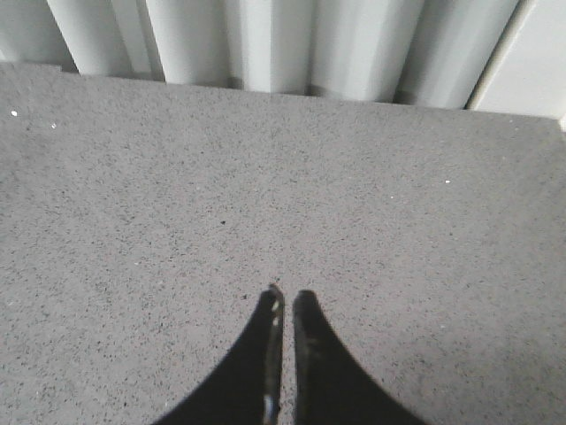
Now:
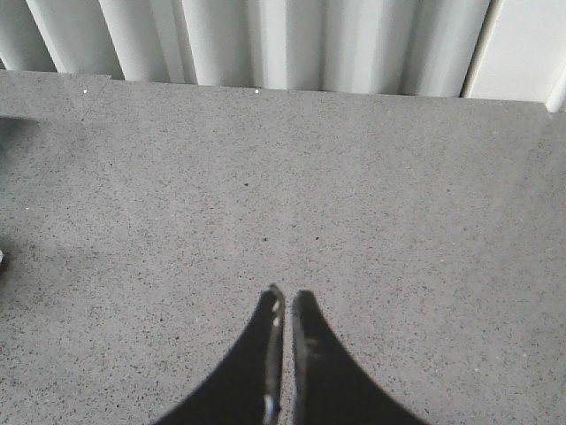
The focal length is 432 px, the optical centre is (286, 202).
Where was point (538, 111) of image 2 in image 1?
[551, 130]
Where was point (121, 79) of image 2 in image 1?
[73, 71]
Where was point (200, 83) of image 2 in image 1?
[168, 81]
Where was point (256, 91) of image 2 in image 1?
[235, 94]
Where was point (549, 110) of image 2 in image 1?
[563, 129]
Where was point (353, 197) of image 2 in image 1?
[346, 241]
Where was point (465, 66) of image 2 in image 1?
[476, 76]
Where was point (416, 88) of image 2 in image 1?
[418, 95]
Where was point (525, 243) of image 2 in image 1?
[536, 303]
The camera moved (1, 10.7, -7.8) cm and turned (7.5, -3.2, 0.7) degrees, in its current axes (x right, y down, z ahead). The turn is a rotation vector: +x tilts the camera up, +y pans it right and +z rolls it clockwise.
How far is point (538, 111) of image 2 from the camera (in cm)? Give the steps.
In image 1: (551, 130)
Lens distortion: small
Without the rotation = (551, 130) rotated by (-7.5, 3.2, -0.7) degrees = (581, 182)
Disparity in y = 182 - 111 = 71 px
Pixels from centre = 182 - 202 = -20 px
Depth = (focal length * move down - pixels from centre * move ahead) / disparity = (432 * 10.7 - (-20) * (-7.8)) / 71 = (4622.4 - 156) / 71 = 4466.4 / 71 = 62.9 cm
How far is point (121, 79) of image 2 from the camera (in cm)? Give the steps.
In image 1: (73, 71)
Lens distortion: small
Without the rotation = (73, 71) rotated by (-7.5, 3.2, -0.7) degrees = (107, 135)
Disparity in y = 135 - 79 = 56 px
Pixels from centre = 135 - 202 = -67 px
Depth = (focal length * move down - pixels from centre * move ahead) / disparity = (432 * 10.7 - (-67) * (-7.8)) / 56 = (4622.4 - 522.6) / 56 = 4099.8 / 56 = 73.2 cm
